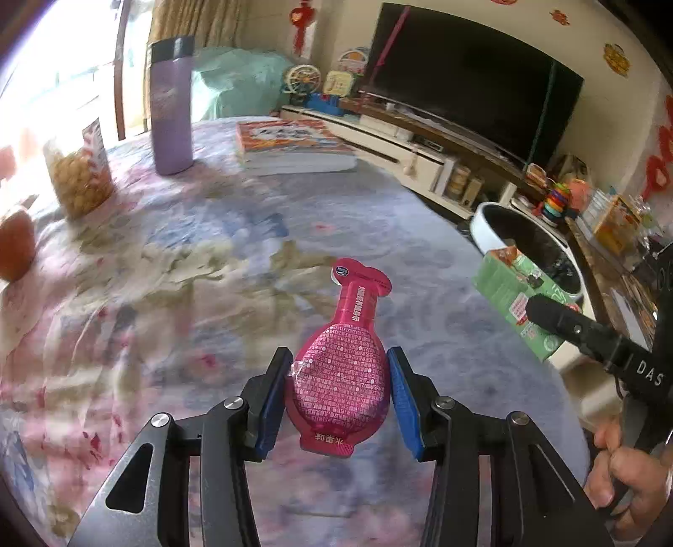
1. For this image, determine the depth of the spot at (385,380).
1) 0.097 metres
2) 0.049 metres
1)
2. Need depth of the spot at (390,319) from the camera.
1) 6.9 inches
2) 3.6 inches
1)
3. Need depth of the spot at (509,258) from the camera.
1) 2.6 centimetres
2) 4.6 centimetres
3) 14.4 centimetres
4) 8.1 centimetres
3)
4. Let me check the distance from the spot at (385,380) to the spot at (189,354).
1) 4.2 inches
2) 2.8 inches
1)
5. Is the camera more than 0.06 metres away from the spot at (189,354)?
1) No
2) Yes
2)
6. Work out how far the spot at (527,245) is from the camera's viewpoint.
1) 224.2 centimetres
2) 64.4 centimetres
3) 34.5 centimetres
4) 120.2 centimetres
3)
